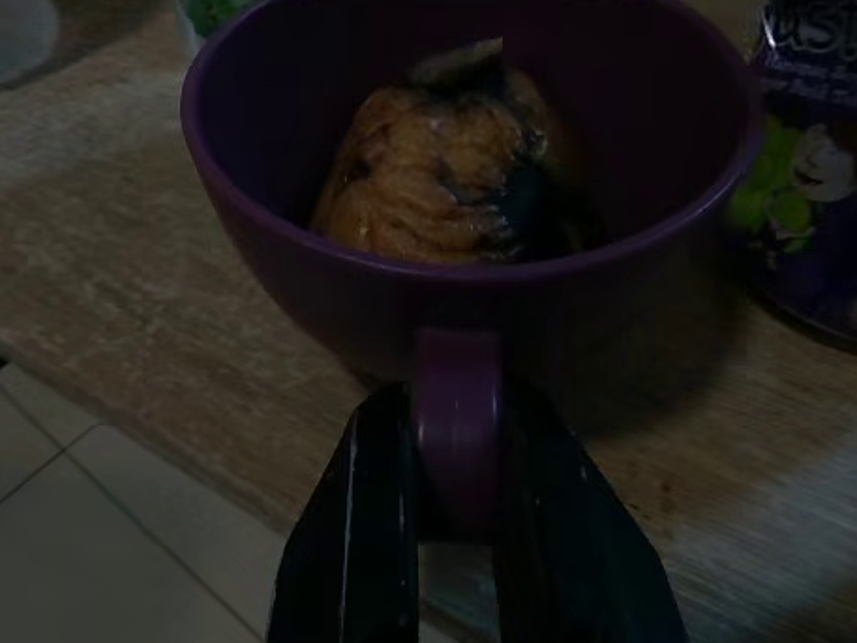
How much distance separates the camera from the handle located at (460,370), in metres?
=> That's 0.10 metres.
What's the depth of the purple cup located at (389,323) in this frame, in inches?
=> 4 inches.
